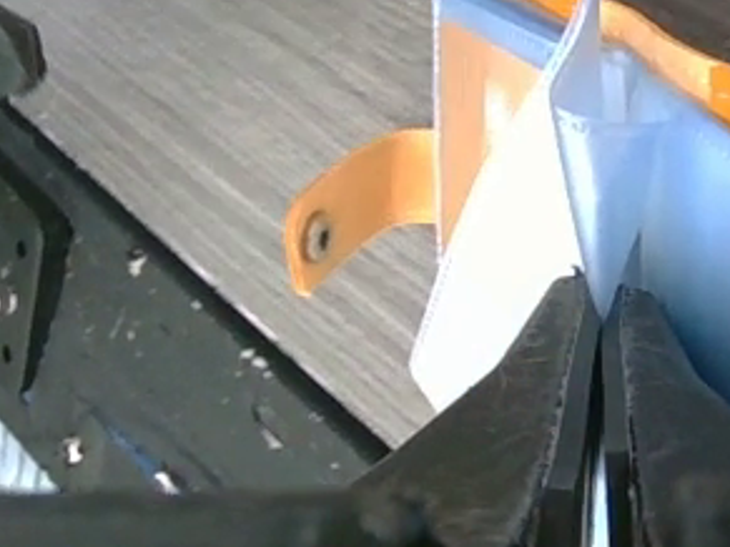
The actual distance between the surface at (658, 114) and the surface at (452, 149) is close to 69 millimetres.
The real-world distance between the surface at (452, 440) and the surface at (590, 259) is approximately 46 millimetres.
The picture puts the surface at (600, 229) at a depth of 128 millimetres.
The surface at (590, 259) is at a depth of 130 millimetres.
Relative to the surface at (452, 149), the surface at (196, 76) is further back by 108 millimetres.
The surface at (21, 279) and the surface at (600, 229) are 276 millimetres apart.
